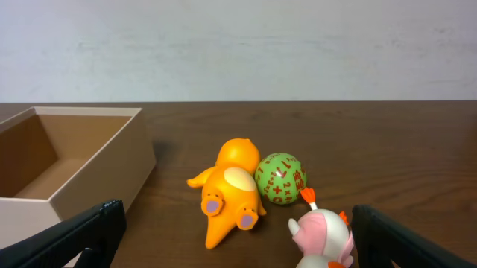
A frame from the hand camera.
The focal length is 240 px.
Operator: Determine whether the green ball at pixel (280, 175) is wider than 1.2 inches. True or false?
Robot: true
